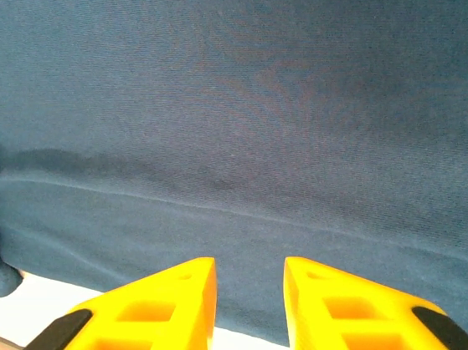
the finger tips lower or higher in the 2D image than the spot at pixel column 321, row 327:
higher
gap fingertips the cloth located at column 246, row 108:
6.9 centimeters
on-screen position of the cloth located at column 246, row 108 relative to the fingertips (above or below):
above
